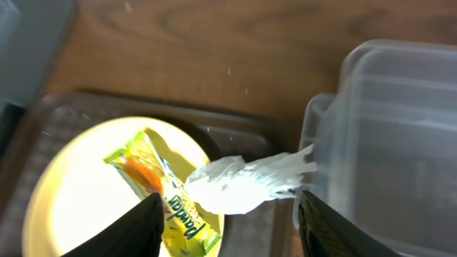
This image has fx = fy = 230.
**What about the yellow plate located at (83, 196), within 47cm of the jaw tips?
1) No
2) Yes**
2)

